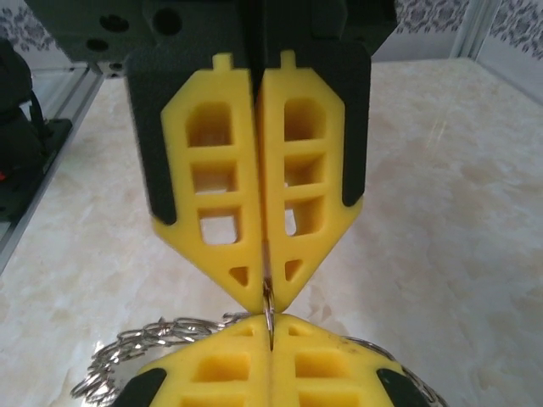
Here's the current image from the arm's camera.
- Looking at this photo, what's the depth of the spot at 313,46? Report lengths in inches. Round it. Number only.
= 3
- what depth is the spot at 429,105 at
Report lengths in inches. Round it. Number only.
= 21
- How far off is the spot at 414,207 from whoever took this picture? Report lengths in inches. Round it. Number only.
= 14
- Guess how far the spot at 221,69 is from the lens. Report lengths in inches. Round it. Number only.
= 3
